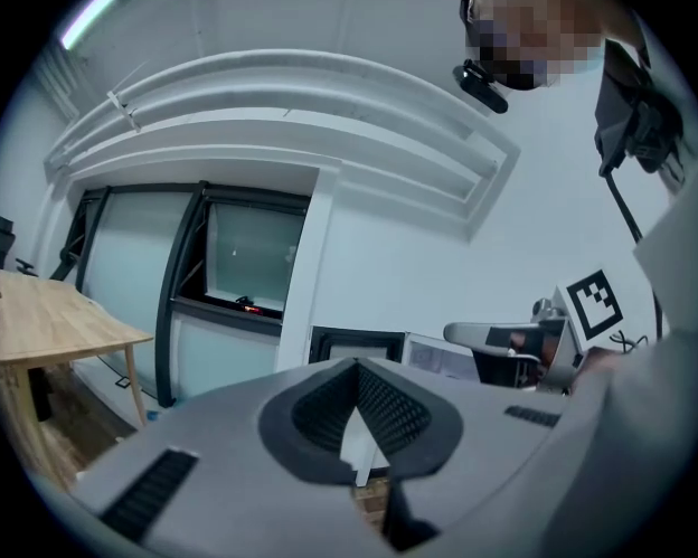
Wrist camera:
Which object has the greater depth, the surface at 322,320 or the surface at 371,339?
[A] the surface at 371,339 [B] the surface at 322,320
B
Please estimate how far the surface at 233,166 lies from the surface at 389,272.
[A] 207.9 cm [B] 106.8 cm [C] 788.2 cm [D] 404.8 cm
B
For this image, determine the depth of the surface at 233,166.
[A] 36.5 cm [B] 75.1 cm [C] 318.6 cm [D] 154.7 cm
B
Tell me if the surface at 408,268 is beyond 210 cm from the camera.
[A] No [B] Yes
A
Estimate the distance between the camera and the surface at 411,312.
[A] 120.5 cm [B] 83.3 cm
B
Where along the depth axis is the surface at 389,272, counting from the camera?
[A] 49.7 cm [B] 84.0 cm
B
